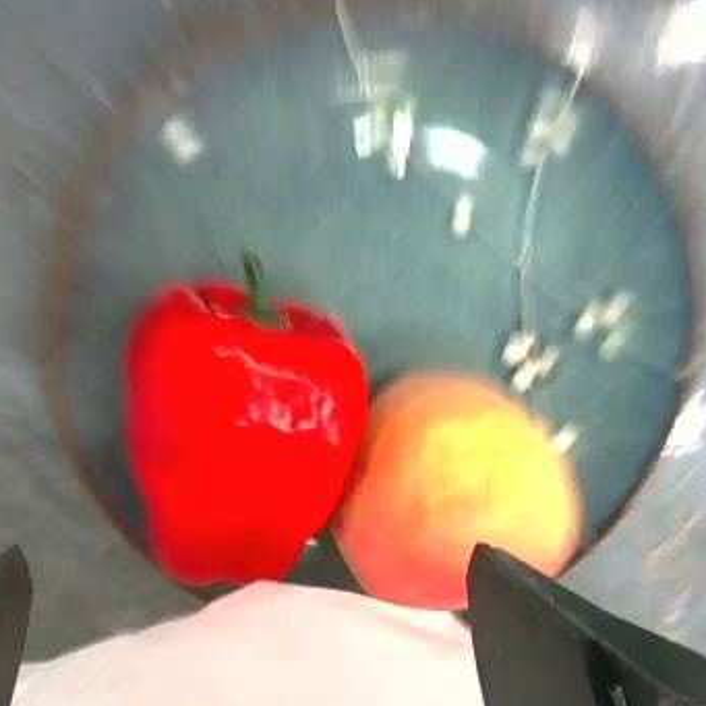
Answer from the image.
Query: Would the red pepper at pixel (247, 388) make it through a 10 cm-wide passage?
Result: yes
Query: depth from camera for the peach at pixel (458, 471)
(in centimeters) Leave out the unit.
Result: 23.6
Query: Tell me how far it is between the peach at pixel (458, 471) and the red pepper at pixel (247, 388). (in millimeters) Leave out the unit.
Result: 66
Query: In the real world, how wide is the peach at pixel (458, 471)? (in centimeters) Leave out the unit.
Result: 7.3
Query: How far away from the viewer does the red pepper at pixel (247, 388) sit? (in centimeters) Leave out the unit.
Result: 22.5
